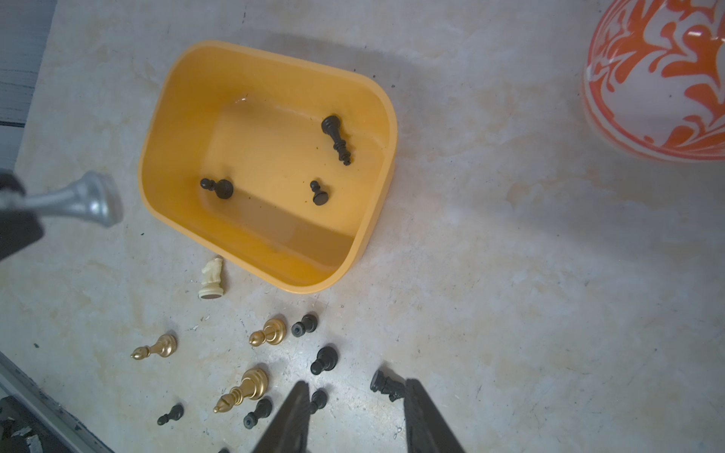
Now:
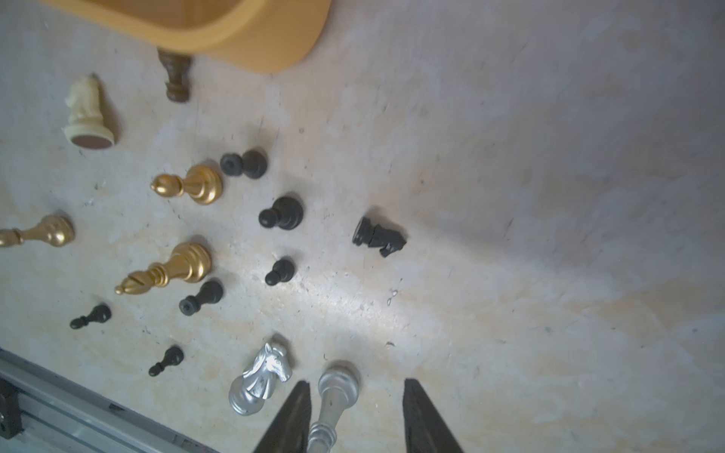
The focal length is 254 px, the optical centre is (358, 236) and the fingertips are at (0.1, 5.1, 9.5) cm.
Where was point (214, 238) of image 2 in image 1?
[273, 367]
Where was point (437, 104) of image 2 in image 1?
[427, 305]
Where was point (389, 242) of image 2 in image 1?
[396, 391]
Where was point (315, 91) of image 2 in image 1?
[353, 285]
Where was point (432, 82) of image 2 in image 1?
[424, 291]
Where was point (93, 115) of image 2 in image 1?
[216, 281]
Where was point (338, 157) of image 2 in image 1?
[364, 326]
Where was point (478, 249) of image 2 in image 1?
[459, 404]
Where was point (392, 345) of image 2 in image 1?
out of view
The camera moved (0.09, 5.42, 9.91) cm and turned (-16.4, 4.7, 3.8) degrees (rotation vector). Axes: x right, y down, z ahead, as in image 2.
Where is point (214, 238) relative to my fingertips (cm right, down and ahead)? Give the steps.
In image 1: (273, 367)
Lens distortion: small, but non-square pixels can throw off triangulation
Depth by eye ≈ 19.0 cm
Right of the camera = (x − centre x) × depth ÷ focal length = (214 − 358) × 19.0 ÷ 254 = -10.8 cm
Down from the camera = (y − centre y) × depth ÷ focal length = (238 − 236) × 19.0 ÷ 254 = 0.1 cm
From the fingertips = (right, down, depth) − fingertips = (-10.8, 0.1, 19.0) − (0.1, 5.1, 9.5) = (-10.9, -5.0, 9.5) cm
Would closing now pinch that exact spot? no
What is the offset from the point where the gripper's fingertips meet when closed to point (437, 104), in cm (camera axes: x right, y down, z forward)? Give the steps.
In image 1: (427, 305)
Lens distortion: small, but non-square pixels can throw off triangulation
Depth by eye ≈ 14.1 cm
Right of the camera ≈ 4.4 cm
Down from the camera ≈ -6.9 cm
From the fingertips = (right, down, depth) − fingertips = (4.4, -6.9, 14.1) − (0.1, 5.1, 9.5) = (4.3, -12.0, 4.6) cm
Would closing now pinch that exact spot? no
